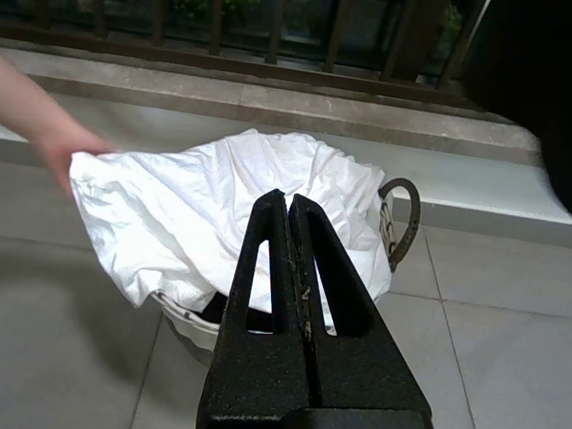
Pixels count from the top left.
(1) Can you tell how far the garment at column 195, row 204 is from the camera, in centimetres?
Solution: about 56.7 centimetres
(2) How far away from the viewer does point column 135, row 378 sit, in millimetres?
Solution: about 741 millimetres
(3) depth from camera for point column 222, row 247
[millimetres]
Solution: about 534 millimetres
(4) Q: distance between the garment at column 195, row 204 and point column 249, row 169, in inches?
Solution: about 4.5 inches
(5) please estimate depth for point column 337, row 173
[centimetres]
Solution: about 65.9 centimetres
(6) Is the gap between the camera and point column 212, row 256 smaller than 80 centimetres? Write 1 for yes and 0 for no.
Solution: 1
